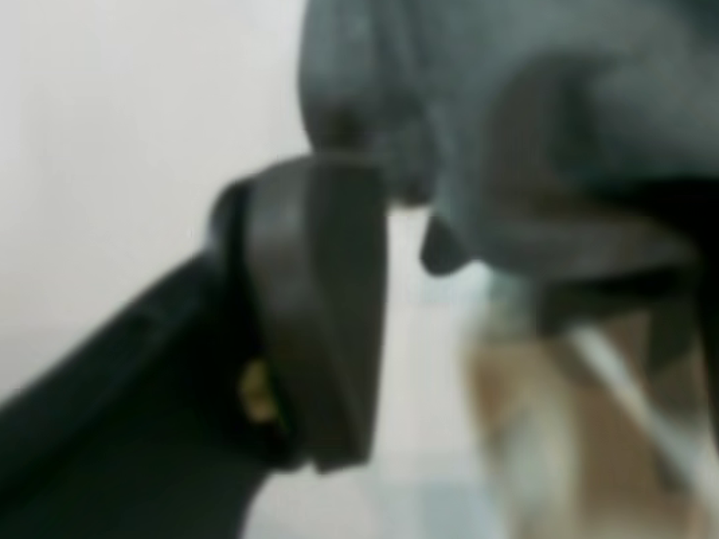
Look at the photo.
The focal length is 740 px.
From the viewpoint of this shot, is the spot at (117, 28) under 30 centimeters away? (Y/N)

Y

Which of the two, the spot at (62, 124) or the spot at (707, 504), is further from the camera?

The spot at (62, 124)

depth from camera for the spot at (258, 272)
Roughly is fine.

9 centimeters

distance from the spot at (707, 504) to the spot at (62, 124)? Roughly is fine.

15 centimeters

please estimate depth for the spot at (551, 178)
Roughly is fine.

10 centimeters

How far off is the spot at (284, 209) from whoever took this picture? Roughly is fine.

9 centimeters

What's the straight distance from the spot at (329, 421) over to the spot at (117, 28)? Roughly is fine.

10 centimeters

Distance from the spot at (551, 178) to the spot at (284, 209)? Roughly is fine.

4 centimeters

